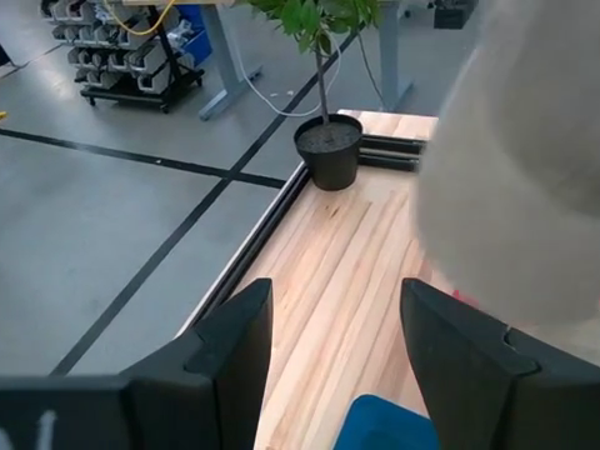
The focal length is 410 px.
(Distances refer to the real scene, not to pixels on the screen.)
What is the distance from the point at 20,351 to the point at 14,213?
111.8 centimetres

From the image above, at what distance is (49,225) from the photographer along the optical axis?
2.294m

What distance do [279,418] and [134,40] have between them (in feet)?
9.474

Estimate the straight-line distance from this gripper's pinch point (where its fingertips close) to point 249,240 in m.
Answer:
0.574

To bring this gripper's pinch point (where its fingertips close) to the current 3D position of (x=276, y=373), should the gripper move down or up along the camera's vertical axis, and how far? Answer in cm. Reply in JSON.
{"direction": "down", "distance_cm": 16.9}

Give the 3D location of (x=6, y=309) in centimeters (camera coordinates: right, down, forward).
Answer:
(-137.8, 39.7, 188.6)

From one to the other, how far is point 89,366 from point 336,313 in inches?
55.87

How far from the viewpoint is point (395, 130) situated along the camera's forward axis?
0.835m

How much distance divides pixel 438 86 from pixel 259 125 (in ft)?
3.891

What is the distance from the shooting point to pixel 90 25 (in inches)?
109.14

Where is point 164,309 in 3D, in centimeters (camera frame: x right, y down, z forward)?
(-57.9, 36.1, 172.4)

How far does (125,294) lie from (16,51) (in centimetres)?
430.5

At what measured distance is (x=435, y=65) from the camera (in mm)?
2821

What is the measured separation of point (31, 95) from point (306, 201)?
413.5cm

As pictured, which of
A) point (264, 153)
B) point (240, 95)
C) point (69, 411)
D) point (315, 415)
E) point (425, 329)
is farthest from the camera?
point (240, 95)

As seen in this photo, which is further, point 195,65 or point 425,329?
point 195,65

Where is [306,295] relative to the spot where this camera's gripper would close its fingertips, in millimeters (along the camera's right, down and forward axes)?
(-1, 84, 485)

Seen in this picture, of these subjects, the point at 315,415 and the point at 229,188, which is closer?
the point at 315,415

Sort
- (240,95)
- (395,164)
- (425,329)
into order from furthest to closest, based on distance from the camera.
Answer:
(240,95), (395,164), (425,329)

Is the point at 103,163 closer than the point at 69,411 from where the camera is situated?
No

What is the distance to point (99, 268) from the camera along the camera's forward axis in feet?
6.471

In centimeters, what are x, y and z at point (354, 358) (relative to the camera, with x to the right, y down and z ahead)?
(6.9, 16.9, 51.0)

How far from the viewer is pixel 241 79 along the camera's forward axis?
3.083m

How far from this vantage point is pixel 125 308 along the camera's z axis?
69.52 inches

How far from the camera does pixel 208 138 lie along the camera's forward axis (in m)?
2.675

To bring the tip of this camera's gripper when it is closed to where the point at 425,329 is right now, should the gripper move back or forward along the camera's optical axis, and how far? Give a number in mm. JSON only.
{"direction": "back", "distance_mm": 22}

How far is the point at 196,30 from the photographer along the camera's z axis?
3.516m
